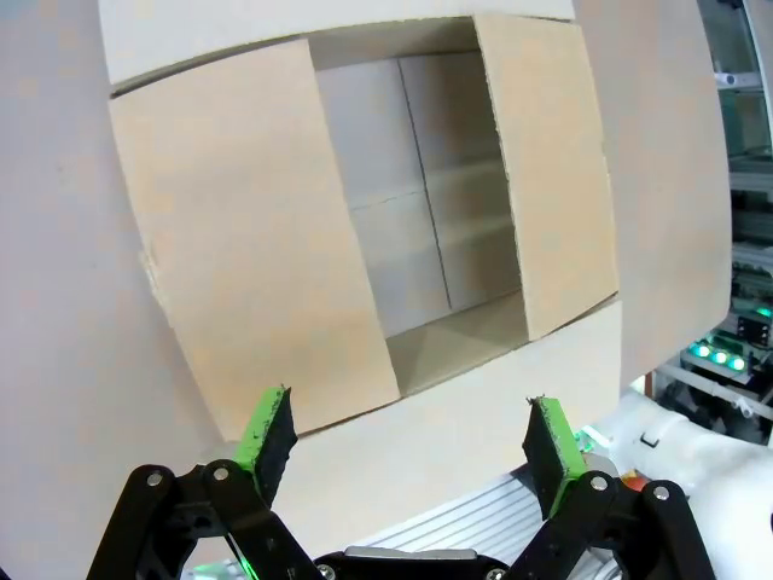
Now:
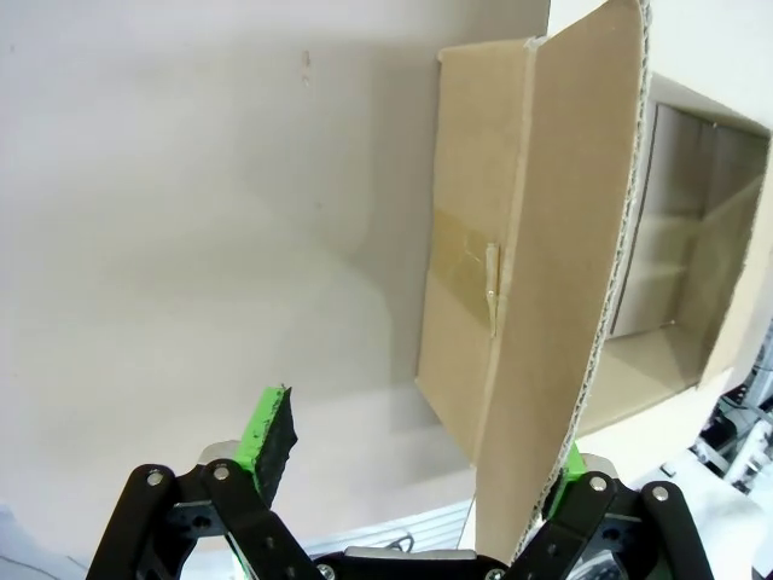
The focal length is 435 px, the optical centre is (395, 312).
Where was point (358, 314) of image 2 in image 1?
[127, 367]
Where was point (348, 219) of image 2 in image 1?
[94, 298]
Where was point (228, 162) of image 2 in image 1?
[16, 284]
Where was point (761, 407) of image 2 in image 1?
out of view
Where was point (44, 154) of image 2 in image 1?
out of view
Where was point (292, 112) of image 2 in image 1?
[40, 239]
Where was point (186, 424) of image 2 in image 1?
[50, 470]
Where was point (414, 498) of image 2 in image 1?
hidden
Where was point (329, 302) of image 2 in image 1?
[103, 362]
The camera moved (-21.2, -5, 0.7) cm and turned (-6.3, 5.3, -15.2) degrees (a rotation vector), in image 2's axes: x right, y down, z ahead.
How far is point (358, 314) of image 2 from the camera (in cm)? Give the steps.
Match in image 1: (127, 367)
Lens distortion: too large to triangulate
Depth by eye: about 26.8 cm
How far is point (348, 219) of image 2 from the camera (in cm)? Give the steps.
Match in image 1: (94, 298)
Lens distortion: too large to triangulate
Depth by eye: about 24.4 cm
